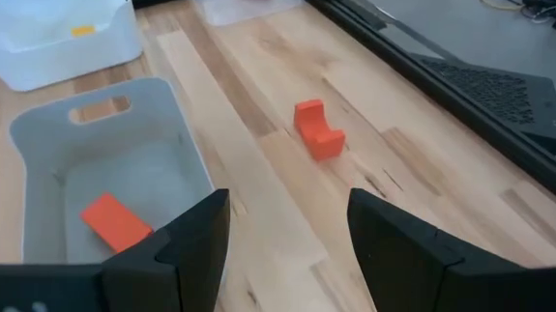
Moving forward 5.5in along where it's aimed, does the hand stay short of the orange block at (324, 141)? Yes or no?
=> Yes.
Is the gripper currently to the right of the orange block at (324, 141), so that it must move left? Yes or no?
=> No.
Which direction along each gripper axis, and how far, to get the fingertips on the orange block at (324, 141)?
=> 2.1in to the right / 1.8in down / 7.8in forward.
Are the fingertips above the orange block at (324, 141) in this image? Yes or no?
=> No.
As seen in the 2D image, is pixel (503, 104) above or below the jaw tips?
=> Above.
